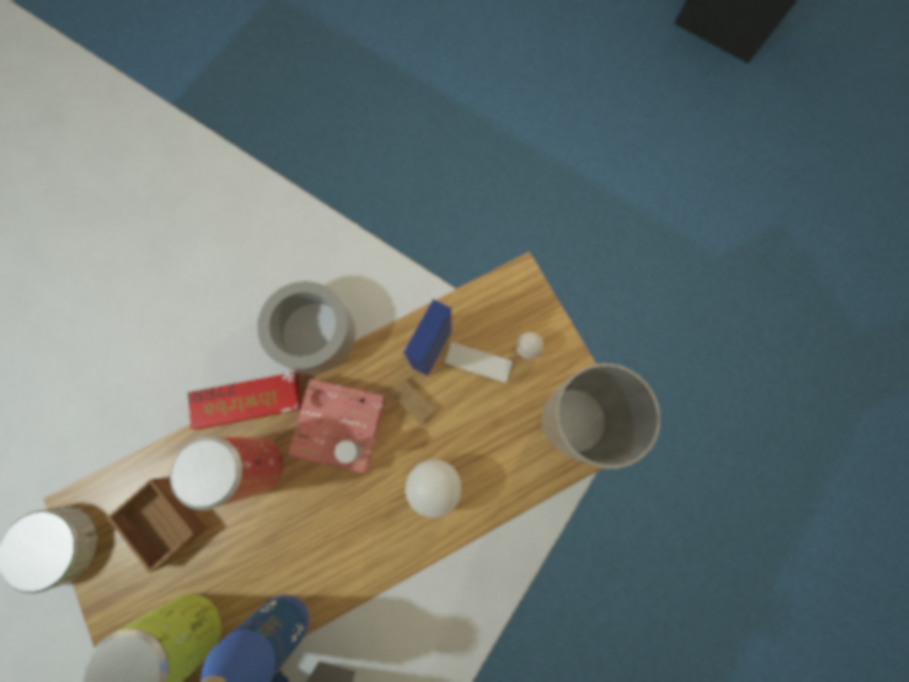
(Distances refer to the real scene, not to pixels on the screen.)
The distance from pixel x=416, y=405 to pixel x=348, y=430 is 82 mm.
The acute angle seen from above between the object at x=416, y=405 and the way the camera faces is 47 deg.
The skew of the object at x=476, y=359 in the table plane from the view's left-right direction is 18 deg.
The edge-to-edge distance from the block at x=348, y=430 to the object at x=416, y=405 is 7 mm.
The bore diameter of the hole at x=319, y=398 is 20 mm.
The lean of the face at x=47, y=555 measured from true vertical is 90 deg.
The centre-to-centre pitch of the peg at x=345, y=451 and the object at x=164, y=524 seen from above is 231 mm.
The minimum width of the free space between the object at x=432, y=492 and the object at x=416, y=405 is 44 mm.
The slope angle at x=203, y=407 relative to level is 0 deg.
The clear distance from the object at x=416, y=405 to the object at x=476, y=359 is 48 mm.
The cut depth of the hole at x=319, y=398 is 8 mm.
